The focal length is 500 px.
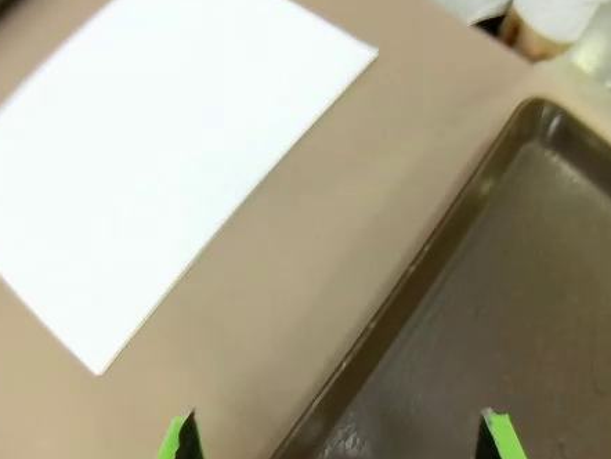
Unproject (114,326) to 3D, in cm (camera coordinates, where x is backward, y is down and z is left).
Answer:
(-29.2, 5.9, 12.0)

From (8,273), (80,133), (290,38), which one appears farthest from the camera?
(290,38)

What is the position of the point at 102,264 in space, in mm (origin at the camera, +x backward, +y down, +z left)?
(-304, 21, 131)

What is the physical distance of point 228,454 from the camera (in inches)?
10.62

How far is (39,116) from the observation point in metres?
0.34

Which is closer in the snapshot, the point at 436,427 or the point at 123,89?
the point at 436,427

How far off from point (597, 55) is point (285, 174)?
1.70 m

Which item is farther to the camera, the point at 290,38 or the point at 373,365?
the point at 290,38

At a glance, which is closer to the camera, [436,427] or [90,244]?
[436,427]

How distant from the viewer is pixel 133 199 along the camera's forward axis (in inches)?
12.52

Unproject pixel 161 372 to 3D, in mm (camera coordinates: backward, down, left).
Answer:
(-284, 85, 88)

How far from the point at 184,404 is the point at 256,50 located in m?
0.25

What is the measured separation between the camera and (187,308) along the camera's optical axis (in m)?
0.30

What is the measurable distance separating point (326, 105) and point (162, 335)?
18.8 cm

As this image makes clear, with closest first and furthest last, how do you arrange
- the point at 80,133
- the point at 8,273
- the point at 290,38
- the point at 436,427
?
the point at 436,427 < the point at 8,273 < the point at 80,133 < the point at 290,38

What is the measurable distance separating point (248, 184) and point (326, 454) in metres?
0.17

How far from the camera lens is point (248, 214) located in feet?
1.04

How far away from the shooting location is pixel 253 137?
1.091 feet

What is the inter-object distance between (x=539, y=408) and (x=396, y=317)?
4.41 inches

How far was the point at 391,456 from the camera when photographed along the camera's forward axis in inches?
10.41

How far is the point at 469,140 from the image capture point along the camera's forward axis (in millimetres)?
337

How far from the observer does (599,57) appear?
151.1 cm

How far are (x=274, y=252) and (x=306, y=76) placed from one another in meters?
0.13
